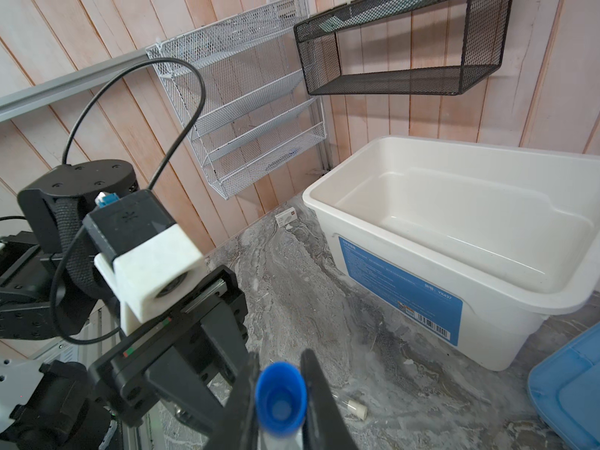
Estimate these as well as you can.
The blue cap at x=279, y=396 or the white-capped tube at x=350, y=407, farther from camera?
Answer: white-capped tube
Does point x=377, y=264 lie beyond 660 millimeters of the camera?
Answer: no
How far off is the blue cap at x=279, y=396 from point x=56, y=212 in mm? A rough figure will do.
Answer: 181
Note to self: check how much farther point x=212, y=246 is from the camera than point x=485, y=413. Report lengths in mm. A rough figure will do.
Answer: 432
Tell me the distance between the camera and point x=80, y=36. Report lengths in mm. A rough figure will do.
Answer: 424
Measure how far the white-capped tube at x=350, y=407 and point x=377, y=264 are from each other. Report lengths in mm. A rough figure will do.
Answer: 176
